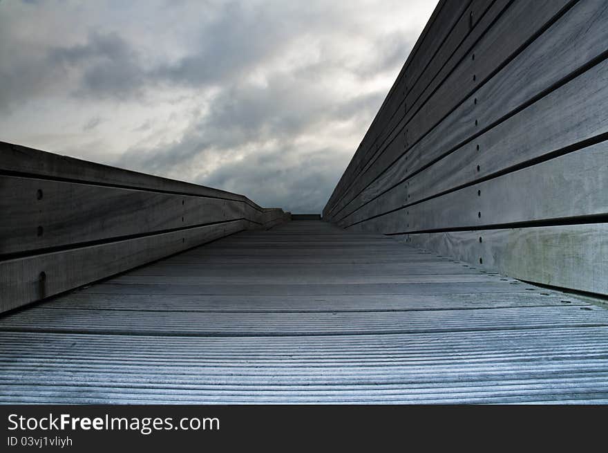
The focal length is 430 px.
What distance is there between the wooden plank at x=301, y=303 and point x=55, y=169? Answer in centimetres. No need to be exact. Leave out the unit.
66
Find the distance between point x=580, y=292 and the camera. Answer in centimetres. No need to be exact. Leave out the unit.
95
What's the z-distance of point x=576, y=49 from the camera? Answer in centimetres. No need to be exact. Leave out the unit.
92
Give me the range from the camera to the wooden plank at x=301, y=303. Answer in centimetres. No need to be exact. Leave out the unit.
97
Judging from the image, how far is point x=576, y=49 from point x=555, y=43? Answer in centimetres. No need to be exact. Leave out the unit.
8
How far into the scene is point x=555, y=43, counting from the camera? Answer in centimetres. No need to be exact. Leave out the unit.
99
